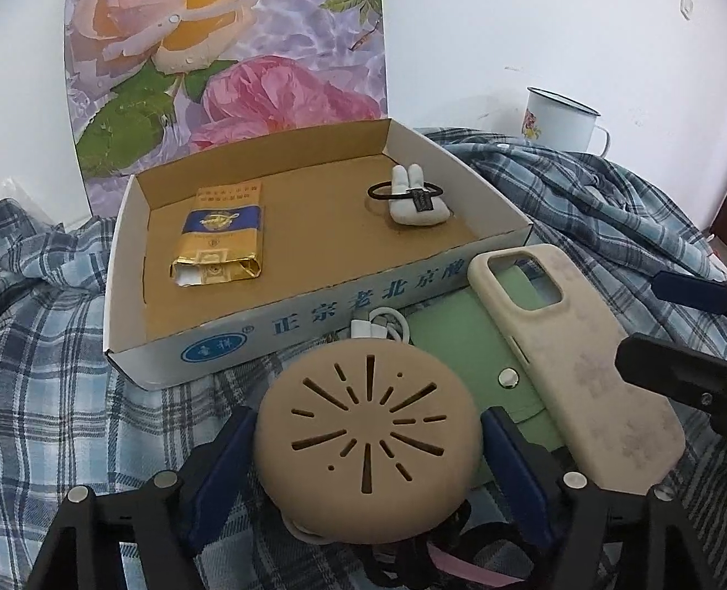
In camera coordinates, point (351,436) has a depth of 9cm.
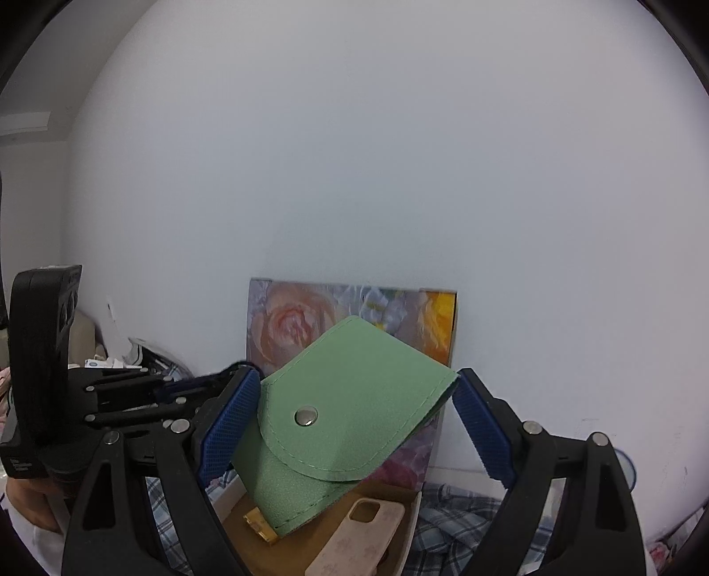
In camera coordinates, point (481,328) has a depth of 31cm.
